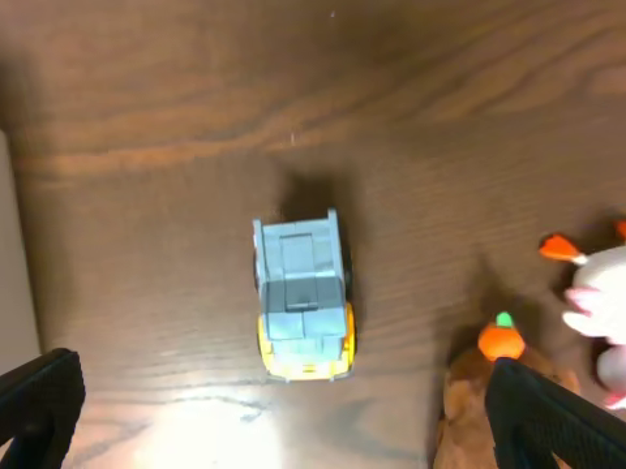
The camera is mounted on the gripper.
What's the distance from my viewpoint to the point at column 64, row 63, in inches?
about 11.8 in
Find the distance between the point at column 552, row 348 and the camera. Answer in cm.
about 29.5 cm
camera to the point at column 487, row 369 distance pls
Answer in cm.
about 25.2 cm
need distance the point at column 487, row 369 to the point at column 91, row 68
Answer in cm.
about 33.5 cm
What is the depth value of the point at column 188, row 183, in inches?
about 11.7 in
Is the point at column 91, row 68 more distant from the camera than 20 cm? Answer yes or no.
yes
